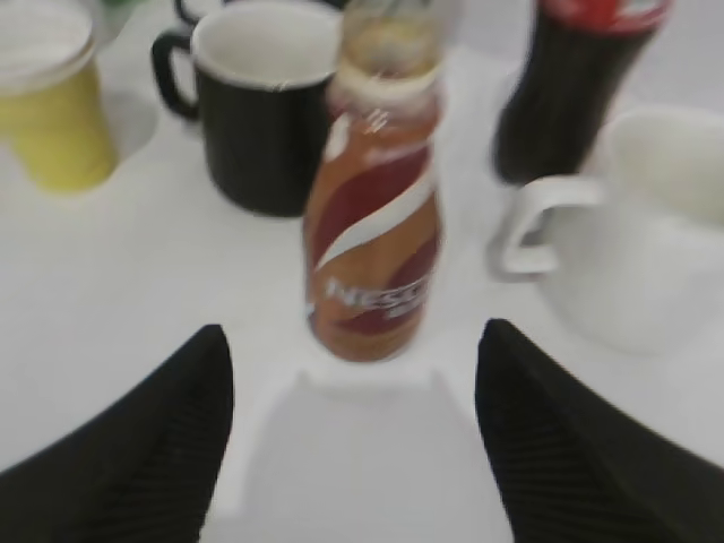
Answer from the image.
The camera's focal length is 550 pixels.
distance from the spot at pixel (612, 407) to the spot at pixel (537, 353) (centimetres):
1.9
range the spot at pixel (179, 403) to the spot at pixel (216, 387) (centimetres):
1.8
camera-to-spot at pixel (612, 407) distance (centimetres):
8.5
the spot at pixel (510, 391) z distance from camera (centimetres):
10.0
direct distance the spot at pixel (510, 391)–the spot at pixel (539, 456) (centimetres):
1.3
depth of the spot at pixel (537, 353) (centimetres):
10.2
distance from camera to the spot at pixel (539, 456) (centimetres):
8.8
